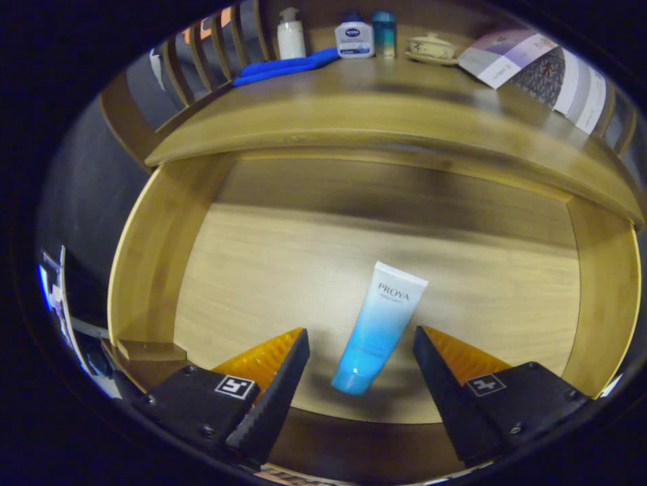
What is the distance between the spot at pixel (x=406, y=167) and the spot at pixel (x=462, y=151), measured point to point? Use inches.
Just about 5.9in.
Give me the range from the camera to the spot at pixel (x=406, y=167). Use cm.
Roughly 22.8cm.
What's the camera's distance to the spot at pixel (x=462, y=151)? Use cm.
Maybe 8.8cm.
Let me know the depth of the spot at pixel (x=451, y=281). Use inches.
I'd estimate 6.5in.
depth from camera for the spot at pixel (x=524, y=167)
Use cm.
7.7cm.
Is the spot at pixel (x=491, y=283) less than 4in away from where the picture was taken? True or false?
false
